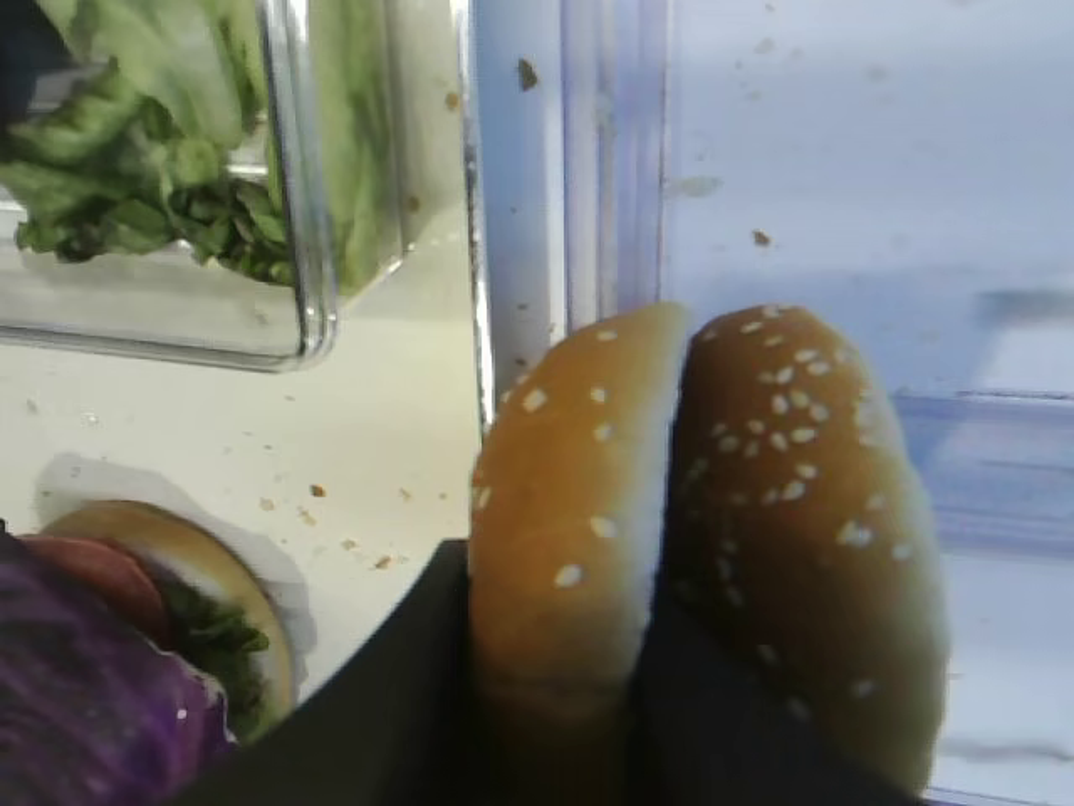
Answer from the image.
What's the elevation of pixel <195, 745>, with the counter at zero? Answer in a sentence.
It's 4 cm up.
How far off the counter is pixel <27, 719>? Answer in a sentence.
Its height is 5 cm.
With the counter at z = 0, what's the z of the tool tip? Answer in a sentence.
The drop is 8 cm.
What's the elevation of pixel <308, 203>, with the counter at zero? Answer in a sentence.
Its height is 5 cm.
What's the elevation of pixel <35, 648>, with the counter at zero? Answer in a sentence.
Its height is 4 cm.
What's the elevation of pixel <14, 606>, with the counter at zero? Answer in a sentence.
Its height is 4 cm.
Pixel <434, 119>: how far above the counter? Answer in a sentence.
It's 0 cm up.
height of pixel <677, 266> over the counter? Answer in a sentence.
Its height is 0 cm.
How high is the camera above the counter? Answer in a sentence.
It's 17 cm up.
